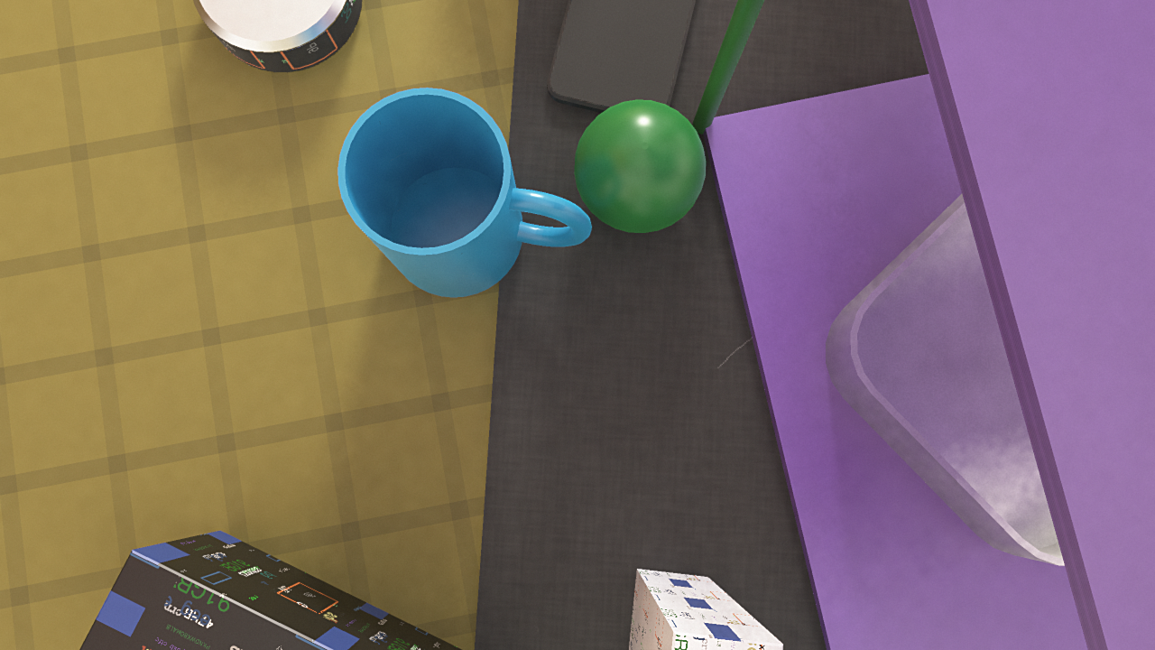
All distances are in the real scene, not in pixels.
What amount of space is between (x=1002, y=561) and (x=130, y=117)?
0.518m

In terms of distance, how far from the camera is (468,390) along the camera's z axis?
0.493 metres

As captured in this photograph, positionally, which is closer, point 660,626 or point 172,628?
point 660,626

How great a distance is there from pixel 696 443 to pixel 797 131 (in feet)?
0.579

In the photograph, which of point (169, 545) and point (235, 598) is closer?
point (235, 598)

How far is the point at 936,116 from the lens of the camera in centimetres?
50.4

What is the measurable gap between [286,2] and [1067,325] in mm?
413

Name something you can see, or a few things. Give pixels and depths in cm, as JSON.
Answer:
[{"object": "ball", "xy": [640, 166], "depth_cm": 44.0}]

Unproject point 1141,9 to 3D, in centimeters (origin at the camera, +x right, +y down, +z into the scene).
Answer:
(13.7, -7.7, 22.6)

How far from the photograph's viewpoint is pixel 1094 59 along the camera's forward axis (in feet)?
0.737

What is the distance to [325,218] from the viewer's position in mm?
505

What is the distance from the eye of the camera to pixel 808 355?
0.485 meters

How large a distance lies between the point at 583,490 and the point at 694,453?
2.41 inches

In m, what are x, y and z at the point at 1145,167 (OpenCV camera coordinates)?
(0.135, -0.037, 0.221)

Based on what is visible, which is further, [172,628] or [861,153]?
[861,153]

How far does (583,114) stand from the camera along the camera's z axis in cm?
51.2

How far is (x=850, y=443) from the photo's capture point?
0.479 metres

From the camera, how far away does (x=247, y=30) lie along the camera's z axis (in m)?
0.482
